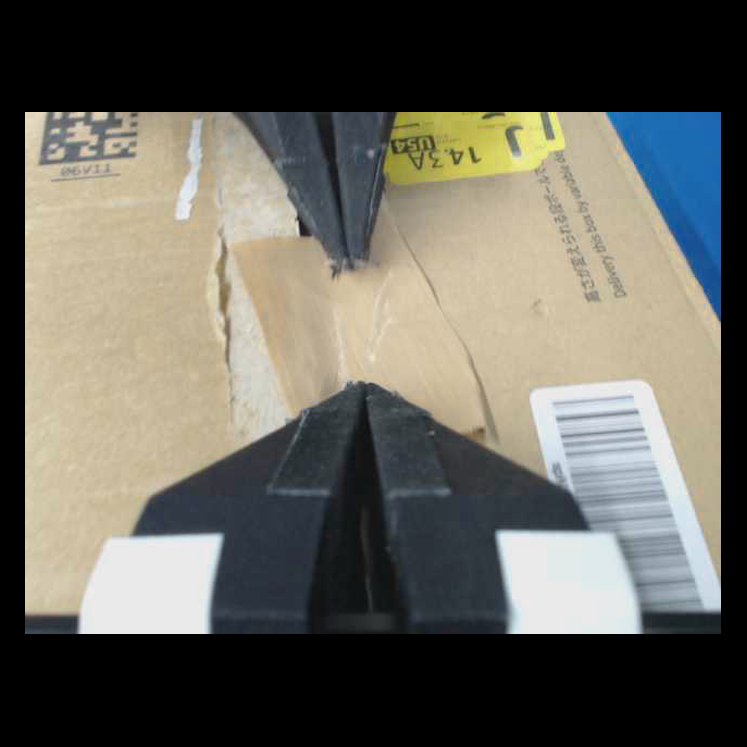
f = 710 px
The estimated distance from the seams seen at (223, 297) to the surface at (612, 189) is 11.8 centimetres.
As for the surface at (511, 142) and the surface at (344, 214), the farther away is the surface at (511, 142).
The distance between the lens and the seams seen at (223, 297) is 19.1 centimetres.
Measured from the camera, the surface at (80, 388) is 17.7 centimetres away.
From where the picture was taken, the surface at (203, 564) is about 8.0 centimetres away.
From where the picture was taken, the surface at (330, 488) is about 9.8 centimetres away.
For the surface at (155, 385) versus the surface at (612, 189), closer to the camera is the surface at (155, 385).
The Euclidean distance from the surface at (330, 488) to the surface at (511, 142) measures 16.0 centimetres.
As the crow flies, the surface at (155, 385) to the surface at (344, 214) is 6.4 centimetres.
